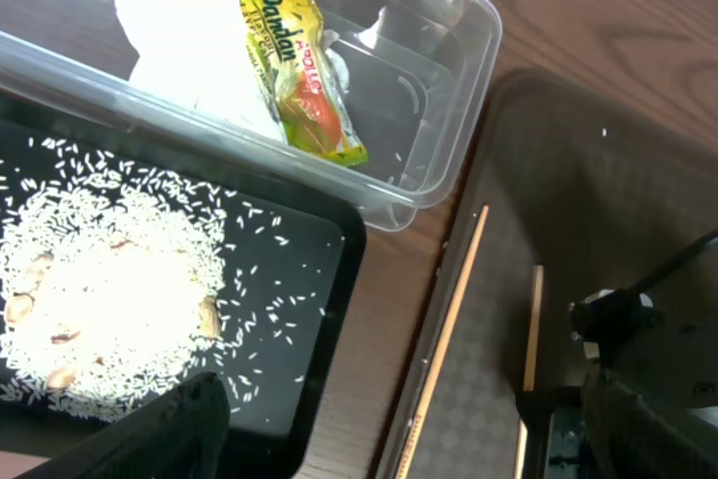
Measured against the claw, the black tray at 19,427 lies left.
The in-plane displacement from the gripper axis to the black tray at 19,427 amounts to 23.3 cm to the left and 14.5 cm down.
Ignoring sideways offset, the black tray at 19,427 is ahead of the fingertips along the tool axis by 11.3 cm.
